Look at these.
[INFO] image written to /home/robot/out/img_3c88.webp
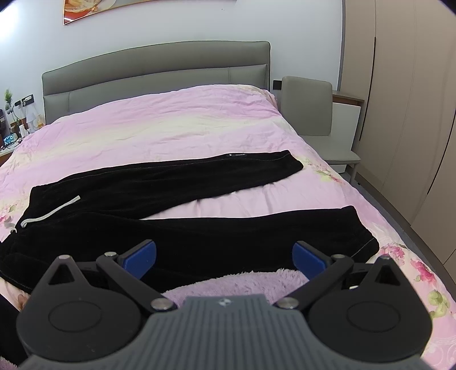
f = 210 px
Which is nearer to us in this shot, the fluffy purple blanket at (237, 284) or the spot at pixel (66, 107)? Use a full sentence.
Between the fluffy purple blanket at (237, 284) and the spot at pixel (66, 107), the lens is nearest to the fluffy purple blanket at (237, 284).
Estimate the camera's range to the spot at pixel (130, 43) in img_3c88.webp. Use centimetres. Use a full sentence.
The spot at pixel (130, 43) in img_3c88.webp lies at roughly 130.9 cm from the camera.
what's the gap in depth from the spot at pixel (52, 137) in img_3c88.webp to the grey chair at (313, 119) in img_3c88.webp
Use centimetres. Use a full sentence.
How much farther the grey chair at (313, 119) in img_3c88.webp is than the spot at pixel (52, 137) in img_3c88.webp from the camera: 44.6 cm.
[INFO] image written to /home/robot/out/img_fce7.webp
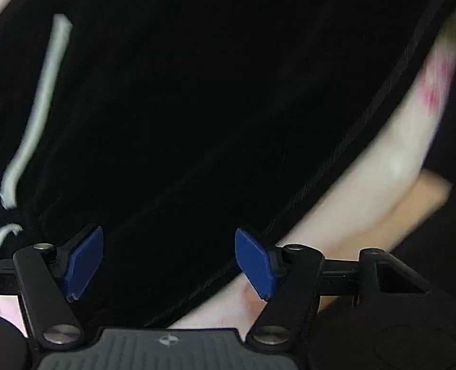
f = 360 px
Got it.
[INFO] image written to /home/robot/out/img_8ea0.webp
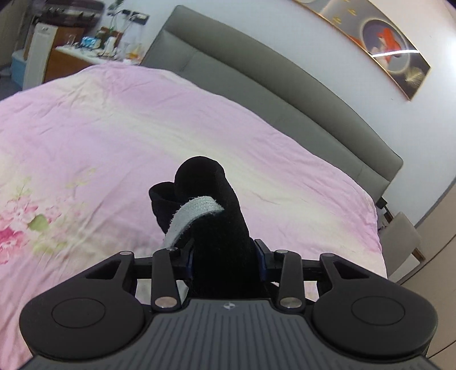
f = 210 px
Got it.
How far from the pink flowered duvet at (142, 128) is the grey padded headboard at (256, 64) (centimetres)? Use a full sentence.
The distance from the grey padded headboard at (256, 64) to the pink flowered duvet at (142, 128) is 88.3 cm.
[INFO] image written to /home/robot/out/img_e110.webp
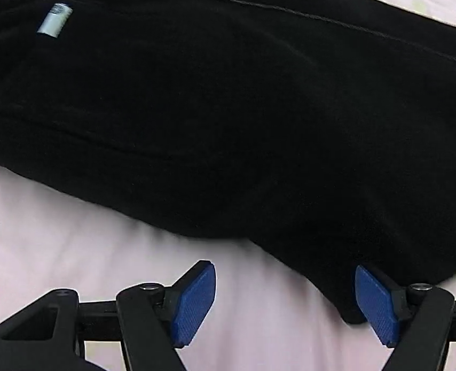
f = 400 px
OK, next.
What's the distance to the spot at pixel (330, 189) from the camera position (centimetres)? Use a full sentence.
The range from the camera to the spot at pixel (330, 189) is 26.0 cm.
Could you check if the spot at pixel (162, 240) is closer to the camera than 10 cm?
no
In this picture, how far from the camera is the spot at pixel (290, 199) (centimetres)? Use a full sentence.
From the lens, the spot at pixel (290, 199) is about 25.5 cm away.
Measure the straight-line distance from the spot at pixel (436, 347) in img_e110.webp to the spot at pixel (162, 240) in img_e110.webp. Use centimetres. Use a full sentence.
Measured in 3D, the distance from the spot at pixel (436, 347) in img_e110.webp to the spot at pixel (162, 240) in img_e110.webp is 19.1 cm.
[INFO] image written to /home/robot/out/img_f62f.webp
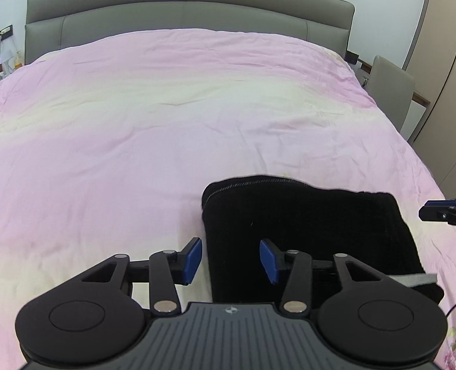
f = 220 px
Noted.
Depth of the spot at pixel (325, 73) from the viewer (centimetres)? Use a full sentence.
The spot at pixel (325, 73) has a depth from the camera of 67.1 cm.
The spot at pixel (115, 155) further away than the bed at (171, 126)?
no
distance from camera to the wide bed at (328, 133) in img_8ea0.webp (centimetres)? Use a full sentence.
The wide bed at (328, 133) in img_8ea0.webp lies at roughly 120.1 cm from the camera.
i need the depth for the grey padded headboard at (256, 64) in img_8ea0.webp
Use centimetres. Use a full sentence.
Looking through the camera, the grey padded headboard at (256, 64) in img_8ea0.webp is about 112.1 cm away.
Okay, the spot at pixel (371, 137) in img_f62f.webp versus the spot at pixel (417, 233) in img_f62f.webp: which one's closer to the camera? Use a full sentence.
The nearer to the camera, of the spot at pixel (371, 137) in img_f62f.webp and the spot at pixel (417, 233) in img_f62f.webp, is the spot at pixel (417, 233) in img_f62f.webp.
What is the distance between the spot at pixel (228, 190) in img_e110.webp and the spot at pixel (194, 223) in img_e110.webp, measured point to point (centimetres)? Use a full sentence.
Taking depth into account, the spot at pixel (228, 190) in img_e110.webp and the spot at pixel (194, 223) in img_e110.webp are 3.0 cm apart.
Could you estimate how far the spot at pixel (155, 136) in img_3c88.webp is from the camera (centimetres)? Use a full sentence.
The spot at pixel (155, 136) in img_3c88.webp has a depth from the camera of 89.2 cm.
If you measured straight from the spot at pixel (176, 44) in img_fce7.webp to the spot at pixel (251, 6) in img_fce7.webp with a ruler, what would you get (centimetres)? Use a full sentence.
Between the spot at pixel (176, 44) in img_fce7.webp and the spot at pixel (251, 6) in img_fce7.webp, the distance is 7.5 cm.
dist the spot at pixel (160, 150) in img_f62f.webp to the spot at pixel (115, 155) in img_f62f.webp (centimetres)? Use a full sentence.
The distance separating the spot at pixel (160, 150) in img_f62f.webp and the spot at pixel (115, 155) in img_f62f.webp is roughly 7.7 cm.
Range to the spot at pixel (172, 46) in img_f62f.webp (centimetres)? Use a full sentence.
The photo places the spot at pixel (172, 46) in img_f62f.webp at a depth of 59.2 cm.
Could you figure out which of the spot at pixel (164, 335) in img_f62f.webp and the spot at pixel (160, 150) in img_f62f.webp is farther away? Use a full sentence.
Of the spot at pixel (164, 335) in img_f62f.webp and the spot at pixel (160, 150) in img_f62f.webp, the one with the larger depth is the spot at pixel (160, 150) in img_f62f.webp.
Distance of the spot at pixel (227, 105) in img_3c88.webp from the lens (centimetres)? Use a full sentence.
The spot at pixel (227, 105) in img_3c88.webp is at a depth of 113.6 cm.
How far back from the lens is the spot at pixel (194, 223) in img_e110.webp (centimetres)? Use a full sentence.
The estimated depth of the spot at pixel (194, 223) in img_e110.webp from the camera is 24.6 cm.
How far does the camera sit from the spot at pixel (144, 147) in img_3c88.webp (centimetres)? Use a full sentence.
The range from the camera to the spot at pixel (144, 147) in img_3c88.webp is 83.0 cm.
